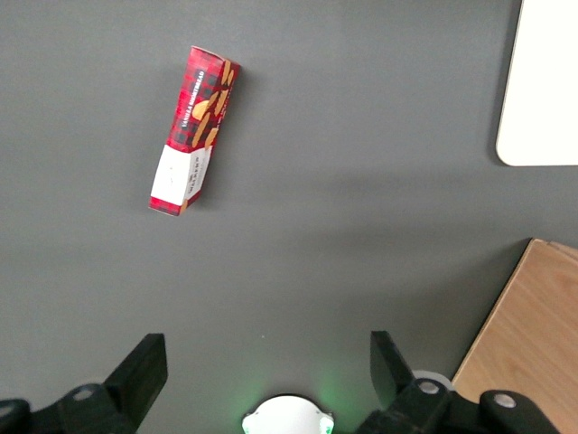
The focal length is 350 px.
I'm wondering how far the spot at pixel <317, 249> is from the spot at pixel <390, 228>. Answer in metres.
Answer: 0.123 m.
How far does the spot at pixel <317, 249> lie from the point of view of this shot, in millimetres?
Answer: 581 mm.
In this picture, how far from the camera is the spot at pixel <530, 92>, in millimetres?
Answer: 490 mm.
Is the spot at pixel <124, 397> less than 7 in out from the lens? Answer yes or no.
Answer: Yes.
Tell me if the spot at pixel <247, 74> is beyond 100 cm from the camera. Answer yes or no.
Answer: No.
